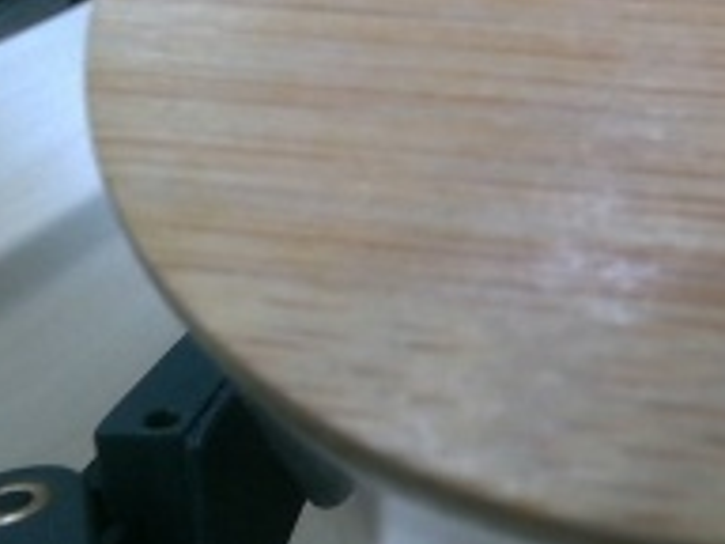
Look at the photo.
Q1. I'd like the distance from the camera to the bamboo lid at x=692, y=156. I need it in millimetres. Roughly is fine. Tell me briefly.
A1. The bamboo lid at x=692, y=156 appears at a camera distance of 49 millimeters.

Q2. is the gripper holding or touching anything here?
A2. i can't tell for sure, since the round piece blocks the view of whatever the dark hardware might be touching.

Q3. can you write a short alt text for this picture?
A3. a blurry close-up of a round, light wood-grain disc with dark mechanical parts poking out below it.

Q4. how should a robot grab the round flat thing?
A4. gently, by its rim

